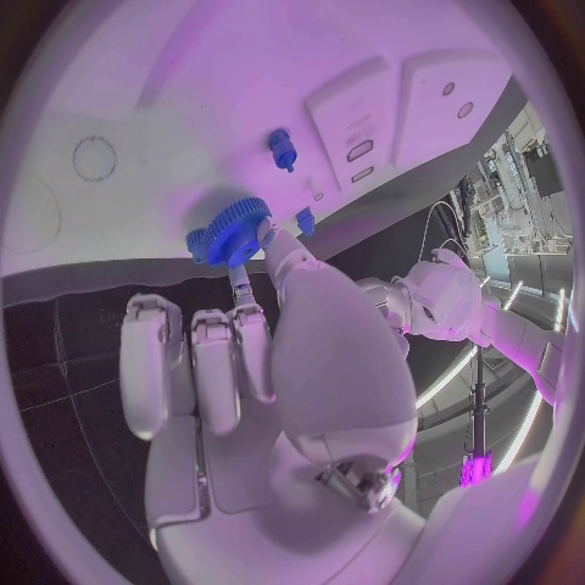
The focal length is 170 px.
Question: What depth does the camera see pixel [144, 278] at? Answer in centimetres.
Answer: The camera is 15.7 centimetres from pixel [144, 278].

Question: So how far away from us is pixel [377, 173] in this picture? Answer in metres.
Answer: 0.148 metres, roughly.

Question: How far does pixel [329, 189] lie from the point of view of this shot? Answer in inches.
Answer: Estimated at 6.6 inches.

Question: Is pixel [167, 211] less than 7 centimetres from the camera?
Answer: no

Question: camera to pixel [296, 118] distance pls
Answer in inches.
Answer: That's 3.0 inches.

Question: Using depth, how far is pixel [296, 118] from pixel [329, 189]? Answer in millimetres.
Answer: About 102 millimetres.

